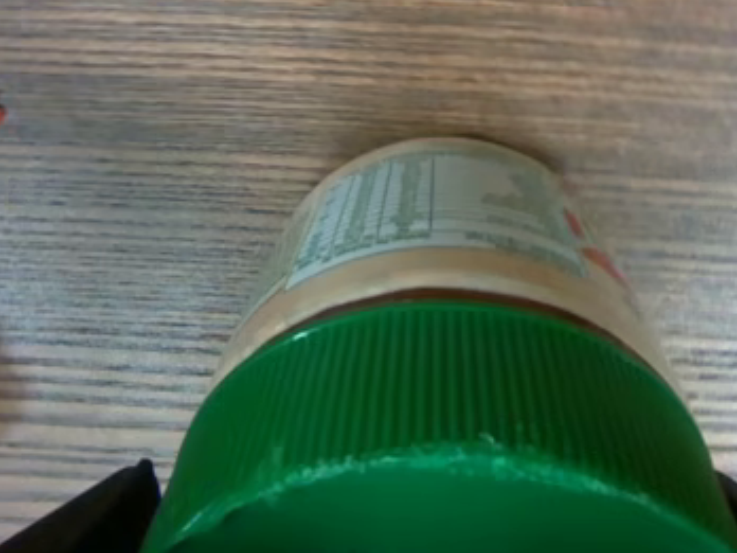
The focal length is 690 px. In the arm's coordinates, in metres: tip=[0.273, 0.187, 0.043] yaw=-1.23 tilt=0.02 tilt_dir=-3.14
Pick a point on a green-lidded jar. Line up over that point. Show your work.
Green-lidded jar: at (443, 473)
Going straight down, the gripper lands at: (424, 300)
Offset right in the picture: about 0.003 m
Offset up in the picture: about 0.030 m (measured in the arm's xy plane; from this camera angle, the point appears below the landing spot)
Picture right, in the arm's axes = (cos(yaw), sin(yaw)) = (cos(-1.23), sin(-1.23)) = (0.334, -0.942)
Picture up, in the arm's axes = (-sin(yaw), cos(yaw)) = (0.942, 0.334)
Move = offset right * picture right + offset up * picture up = 0.003 * (0.334, -0.942) + 0.030 * (0.942, 0.334) = (0.029, 0.007) m
Goal = tip + move = (0.273, 0.187) + (0.029, 0.007) = (0.302, 0.194) m
Distance to move = sqrt(0.029^2 + 0.007^2) = 0.030 m
Already lined up (within 0.02 m)? 0.030 >= 0.02, so no
